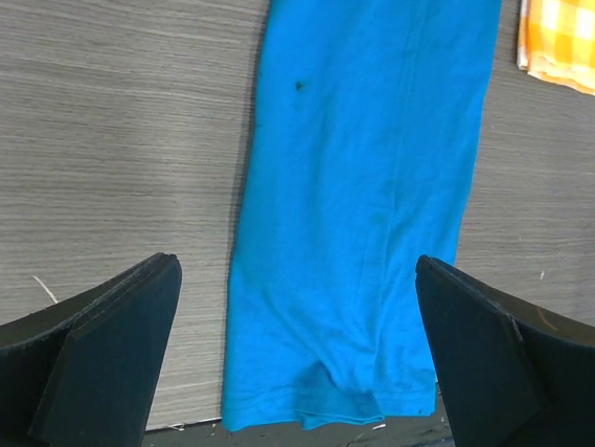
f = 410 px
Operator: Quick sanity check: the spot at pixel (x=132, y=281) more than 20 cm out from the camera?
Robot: no
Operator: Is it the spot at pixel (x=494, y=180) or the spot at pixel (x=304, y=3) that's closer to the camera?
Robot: For the spot at pixel (x=494, y=180) versus the spot at pixel (x=304, y=3), closer to the camera is the spot at pixel (x=304, y=3).
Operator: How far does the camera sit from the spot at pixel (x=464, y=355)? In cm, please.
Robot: The range from the camera to the spot at pixel (x=464, y=355) is 10.6 cm.
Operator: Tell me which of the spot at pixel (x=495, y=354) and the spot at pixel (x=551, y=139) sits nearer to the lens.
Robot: Out of the spot at pixel (x=495, y=354) and the spot at pixel (x=551, y=139), closest to the camera is the spot at pixel (x=495, y=354).
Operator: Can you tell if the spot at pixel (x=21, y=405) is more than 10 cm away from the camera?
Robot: no
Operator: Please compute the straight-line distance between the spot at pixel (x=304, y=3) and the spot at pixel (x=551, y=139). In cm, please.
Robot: The straight-line distance between the spot at pixel (x=304, y=3) and the spot at pixel (x=551, y=139) is 27.2 cm.
